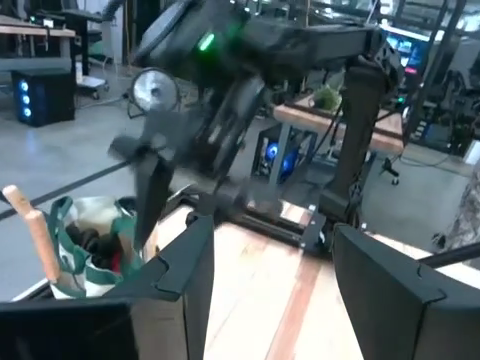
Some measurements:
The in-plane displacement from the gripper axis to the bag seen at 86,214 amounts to 26.0 centimeters left and 14.9 centimeters down.
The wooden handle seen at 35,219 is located 34.8 centimeters from the end effector's fingertips.
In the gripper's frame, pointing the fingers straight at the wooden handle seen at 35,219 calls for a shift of 25.2 centimeters left and 10.2 centimeters down.
